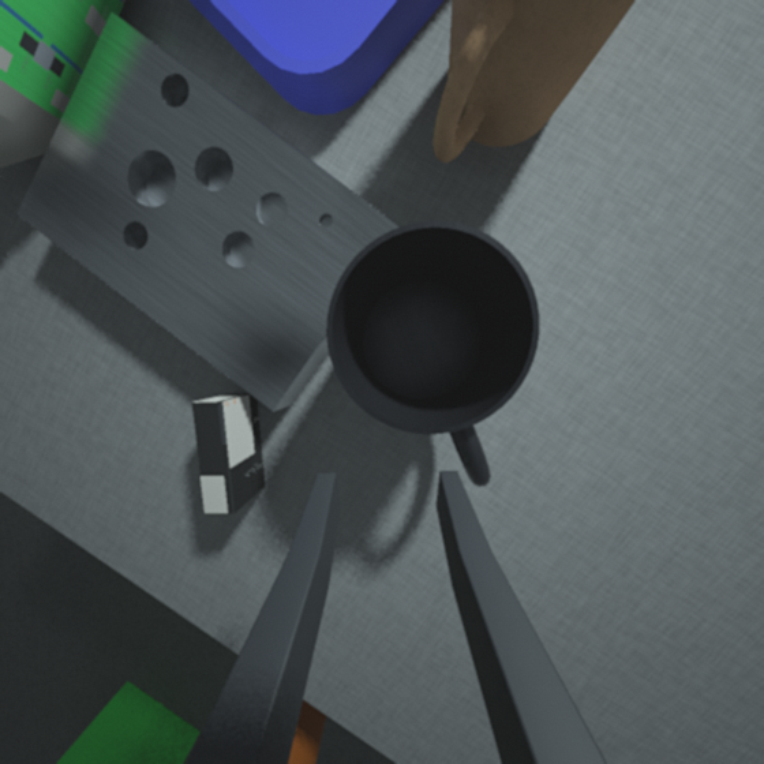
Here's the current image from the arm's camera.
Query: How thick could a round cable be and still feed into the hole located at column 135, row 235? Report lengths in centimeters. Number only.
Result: 1.7
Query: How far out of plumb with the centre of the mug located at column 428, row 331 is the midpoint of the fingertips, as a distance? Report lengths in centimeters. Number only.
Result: 5.4
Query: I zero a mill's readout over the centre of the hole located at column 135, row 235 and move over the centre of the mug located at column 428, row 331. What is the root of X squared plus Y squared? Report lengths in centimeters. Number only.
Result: 18.9
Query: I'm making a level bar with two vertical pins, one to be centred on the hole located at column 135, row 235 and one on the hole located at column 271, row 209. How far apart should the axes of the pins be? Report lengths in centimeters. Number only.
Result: 9.0
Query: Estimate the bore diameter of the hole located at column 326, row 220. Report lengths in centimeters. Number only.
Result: 0.8
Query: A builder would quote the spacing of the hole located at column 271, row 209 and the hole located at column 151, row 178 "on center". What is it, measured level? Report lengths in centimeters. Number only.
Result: 7.8
